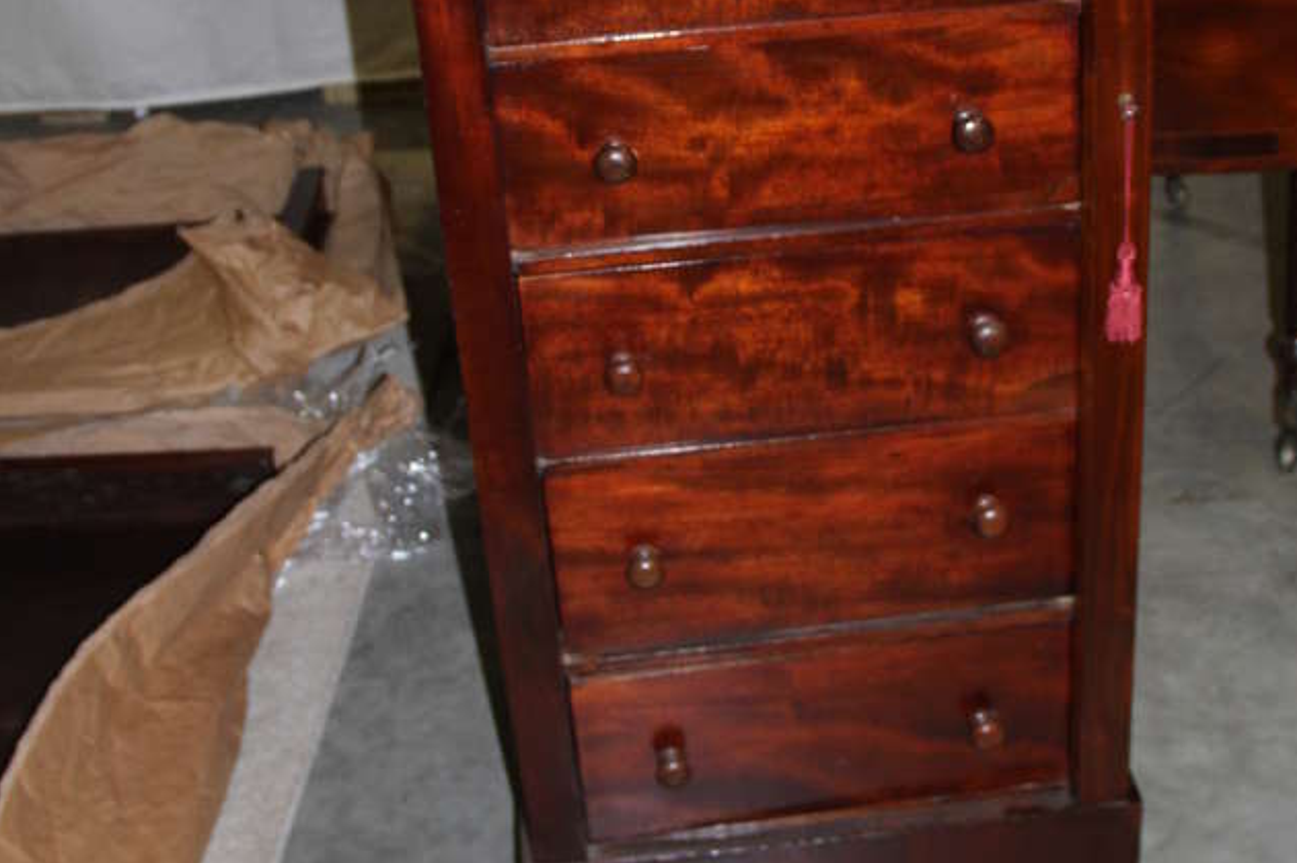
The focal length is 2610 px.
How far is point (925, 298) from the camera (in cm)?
201.0
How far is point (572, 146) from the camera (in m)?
1.94
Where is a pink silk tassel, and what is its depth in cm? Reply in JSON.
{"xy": [1127, 253], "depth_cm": 200.3}
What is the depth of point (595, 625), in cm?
209.0
